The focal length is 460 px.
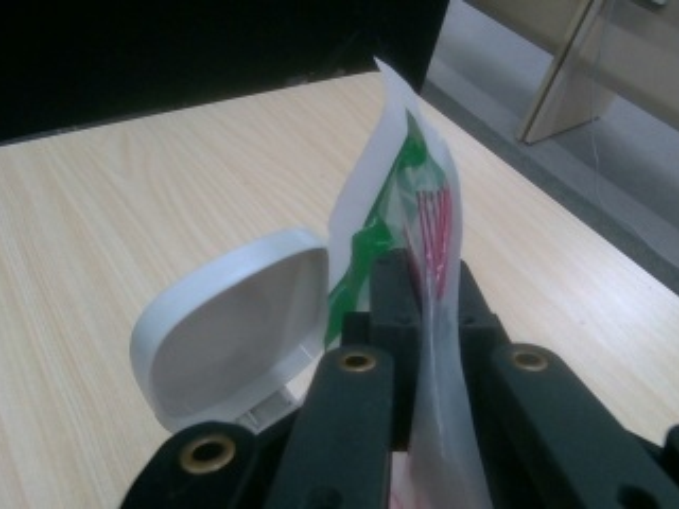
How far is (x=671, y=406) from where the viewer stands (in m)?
0.331

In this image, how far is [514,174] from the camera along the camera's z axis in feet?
1.648

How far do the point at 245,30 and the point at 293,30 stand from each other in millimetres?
129

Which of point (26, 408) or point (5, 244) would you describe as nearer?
point (26, 408)

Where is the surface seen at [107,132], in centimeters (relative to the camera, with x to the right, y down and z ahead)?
(-21.6, -11.4, 44.5)

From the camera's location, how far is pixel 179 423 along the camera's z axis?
0.161 m

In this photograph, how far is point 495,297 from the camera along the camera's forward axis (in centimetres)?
37.8

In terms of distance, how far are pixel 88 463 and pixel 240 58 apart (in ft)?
2.942

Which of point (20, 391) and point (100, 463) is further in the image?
point (20, 391)

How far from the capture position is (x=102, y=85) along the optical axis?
831mm

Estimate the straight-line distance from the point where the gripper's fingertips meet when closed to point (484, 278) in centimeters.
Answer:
30.0

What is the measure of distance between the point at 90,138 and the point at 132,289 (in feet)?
0.603

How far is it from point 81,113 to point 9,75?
0.123 metres

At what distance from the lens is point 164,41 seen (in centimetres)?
84.3

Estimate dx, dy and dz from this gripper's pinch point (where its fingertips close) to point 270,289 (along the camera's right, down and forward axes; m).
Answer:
(-0.038, 0.005, 0.038)

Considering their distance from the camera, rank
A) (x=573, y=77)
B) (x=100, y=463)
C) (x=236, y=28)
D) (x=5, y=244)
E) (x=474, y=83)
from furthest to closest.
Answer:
1. (x=474, y=83)
2. (x=573, y=77)
3. (x=236, y=28)
4. (x=5, y=244)
5. (x=100, y=463)

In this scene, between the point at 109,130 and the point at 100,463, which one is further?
the point at 109,130

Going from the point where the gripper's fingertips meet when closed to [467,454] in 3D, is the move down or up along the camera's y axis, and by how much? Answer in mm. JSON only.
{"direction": "down", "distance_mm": 25}

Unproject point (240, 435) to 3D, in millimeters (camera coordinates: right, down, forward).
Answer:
(-13, 24, 61)

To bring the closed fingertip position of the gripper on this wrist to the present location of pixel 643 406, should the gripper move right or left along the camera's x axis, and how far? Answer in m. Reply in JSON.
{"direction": "right", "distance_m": 0.211}

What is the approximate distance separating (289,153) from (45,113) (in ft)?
1.889

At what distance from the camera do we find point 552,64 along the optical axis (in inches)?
61.67

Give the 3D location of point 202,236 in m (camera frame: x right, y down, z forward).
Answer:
(-0.109, -0.014, 0.378)

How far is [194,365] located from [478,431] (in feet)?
0.336

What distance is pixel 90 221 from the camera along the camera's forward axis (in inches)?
14.65

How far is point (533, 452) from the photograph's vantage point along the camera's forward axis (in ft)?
0.177

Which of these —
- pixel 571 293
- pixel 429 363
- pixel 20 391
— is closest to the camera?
pixel 429 363
